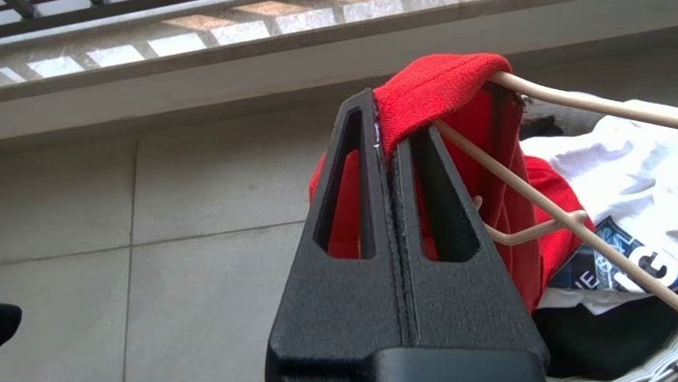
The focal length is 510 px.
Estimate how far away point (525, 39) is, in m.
0.933
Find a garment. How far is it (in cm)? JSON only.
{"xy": [602, 343], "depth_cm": 56.0}
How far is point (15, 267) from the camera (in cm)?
106.7
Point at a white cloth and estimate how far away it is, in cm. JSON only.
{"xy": [644, 171], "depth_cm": 58.2}
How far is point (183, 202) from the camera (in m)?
1.059
